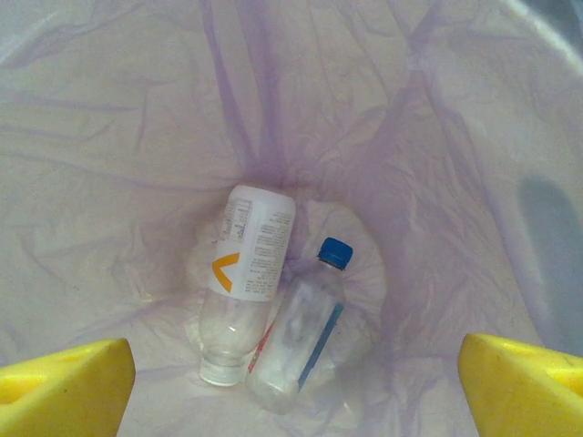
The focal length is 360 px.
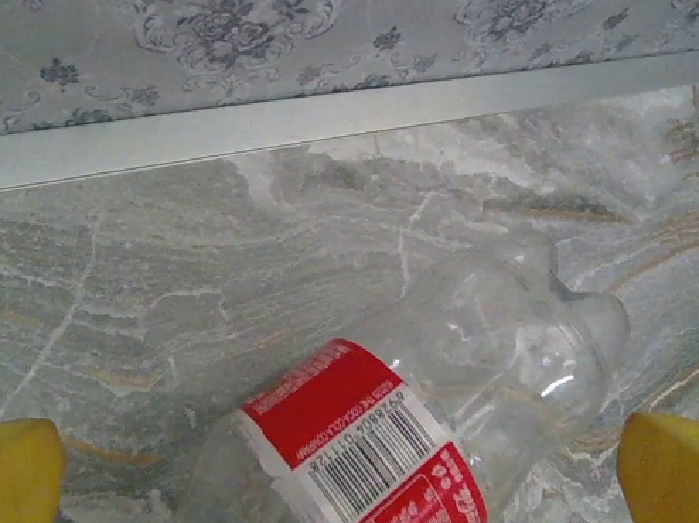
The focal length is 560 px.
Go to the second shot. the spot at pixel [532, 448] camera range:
15 cm
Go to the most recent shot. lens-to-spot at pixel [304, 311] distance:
19 cm
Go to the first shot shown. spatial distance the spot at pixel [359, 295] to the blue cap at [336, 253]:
6 cm
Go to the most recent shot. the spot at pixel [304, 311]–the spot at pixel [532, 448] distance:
8 cm
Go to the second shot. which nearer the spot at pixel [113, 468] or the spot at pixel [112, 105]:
The spot at pixel [113, 468]
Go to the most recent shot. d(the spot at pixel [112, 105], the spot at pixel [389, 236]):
11 cm
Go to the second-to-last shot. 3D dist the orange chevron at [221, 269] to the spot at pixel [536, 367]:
28 cm
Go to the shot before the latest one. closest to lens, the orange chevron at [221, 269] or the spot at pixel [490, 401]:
The spot at pixel [490, 401]
